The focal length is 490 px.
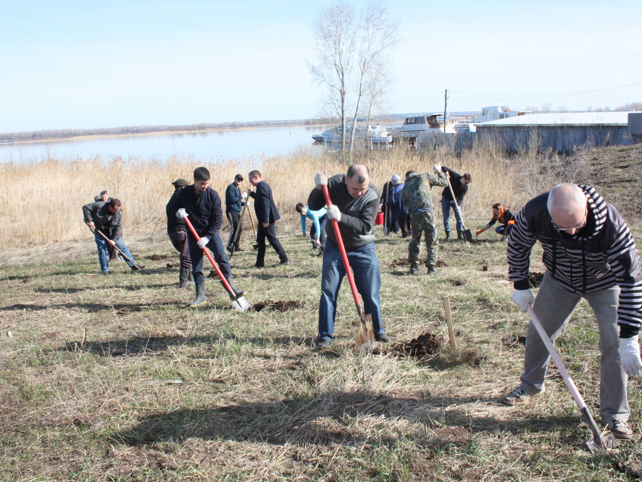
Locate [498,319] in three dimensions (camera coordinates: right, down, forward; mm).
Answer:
(1943, 860, 5311)

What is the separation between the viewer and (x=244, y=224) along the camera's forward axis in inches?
547

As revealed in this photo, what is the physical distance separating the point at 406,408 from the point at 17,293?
699cm

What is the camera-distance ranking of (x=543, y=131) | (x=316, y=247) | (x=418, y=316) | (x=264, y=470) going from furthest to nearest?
(x=543, y=131) > (x=316, y=247) > (x=418, y=316) > (x=264, y=470)

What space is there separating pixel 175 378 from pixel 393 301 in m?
2.88

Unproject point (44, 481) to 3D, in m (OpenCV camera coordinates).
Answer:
(-1.72, 1.49, 3.09)

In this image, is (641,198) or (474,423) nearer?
(474,423)

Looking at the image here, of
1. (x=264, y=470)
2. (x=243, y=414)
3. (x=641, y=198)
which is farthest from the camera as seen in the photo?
(x=641, y=198)

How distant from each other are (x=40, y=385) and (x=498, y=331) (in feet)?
14.2

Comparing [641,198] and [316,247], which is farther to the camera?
[641,198]

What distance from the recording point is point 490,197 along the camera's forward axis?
14.7 m

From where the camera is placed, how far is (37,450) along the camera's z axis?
3.40 meters

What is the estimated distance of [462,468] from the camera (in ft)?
9.83

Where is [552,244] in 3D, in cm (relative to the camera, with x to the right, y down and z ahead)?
(143, 2, 299)

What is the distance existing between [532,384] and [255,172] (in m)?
6.20

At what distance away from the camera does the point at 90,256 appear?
12.1 meters

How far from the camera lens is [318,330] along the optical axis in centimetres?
507

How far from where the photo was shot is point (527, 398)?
363cm

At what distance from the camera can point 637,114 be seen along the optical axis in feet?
80.1

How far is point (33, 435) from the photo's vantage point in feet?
11.7

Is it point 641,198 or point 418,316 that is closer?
point 418,316

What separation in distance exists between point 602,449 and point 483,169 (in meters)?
14.2

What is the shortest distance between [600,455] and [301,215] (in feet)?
31.5
